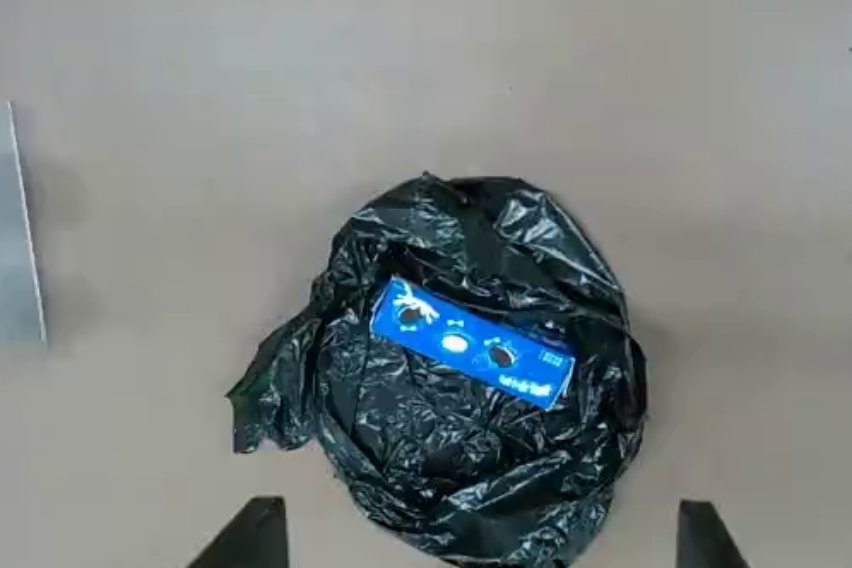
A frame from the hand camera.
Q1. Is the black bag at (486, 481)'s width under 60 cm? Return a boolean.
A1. True

